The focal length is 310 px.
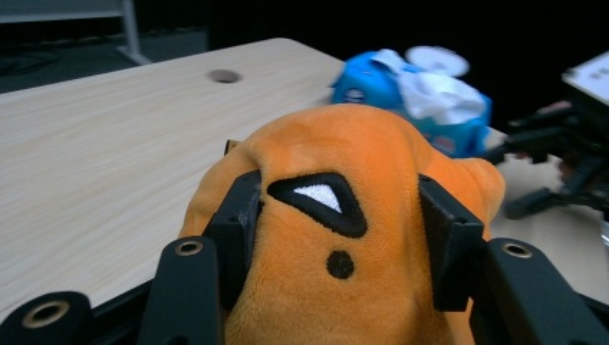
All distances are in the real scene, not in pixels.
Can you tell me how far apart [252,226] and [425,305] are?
4.8 cm

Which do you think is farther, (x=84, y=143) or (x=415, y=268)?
(x=84, y=143)

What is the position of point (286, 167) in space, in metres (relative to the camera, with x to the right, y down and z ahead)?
(-0.005, -0.002, 0.091)

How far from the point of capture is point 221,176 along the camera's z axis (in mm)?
110

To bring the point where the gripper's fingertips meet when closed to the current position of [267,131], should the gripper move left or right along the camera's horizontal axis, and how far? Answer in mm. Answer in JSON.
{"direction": "left", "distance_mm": 23}

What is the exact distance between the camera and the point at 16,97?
13.36 inches

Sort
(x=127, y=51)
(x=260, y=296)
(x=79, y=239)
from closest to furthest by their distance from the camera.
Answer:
1. (x=260, y=296)
2. (x=79, y=239)
3. (x=127, y=51)

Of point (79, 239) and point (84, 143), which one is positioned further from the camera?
point (84, 143)

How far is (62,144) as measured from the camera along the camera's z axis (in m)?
0.299

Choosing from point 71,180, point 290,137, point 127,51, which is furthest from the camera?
point 127,51

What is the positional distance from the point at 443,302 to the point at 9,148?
0.370 metres

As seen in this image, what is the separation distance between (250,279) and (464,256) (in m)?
0.052

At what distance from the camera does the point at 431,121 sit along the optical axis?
377mm

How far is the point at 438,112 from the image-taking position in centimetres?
35.3

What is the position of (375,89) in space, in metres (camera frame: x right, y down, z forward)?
(0.092, -0.107, 0.402)

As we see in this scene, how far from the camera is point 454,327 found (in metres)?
0.079

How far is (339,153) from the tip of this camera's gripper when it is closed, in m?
0.024

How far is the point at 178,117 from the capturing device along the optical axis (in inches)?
14.52

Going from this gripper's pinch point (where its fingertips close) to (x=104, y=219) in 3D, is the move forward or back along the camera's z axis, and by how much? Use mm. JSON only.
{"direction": "forward", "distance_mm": 133}

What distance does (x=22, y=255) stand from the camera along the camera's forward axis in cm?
21.2

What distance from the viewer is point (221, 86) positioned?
44.3 centimetres

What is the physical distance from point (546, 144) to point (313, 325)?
1.124ft

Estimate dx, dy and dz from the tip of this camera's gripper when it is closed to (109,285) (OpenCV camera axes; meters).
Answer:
(-0.140, 0.073, 0.096)

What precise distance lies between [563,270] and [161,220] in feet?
1.217

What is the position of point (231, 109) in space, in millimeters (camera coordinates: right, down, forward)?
(-93, -81, 402)

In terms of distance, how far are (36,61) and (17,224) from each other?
202.7 cm

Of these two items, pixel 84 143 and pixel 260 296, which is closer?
pixel 260 296
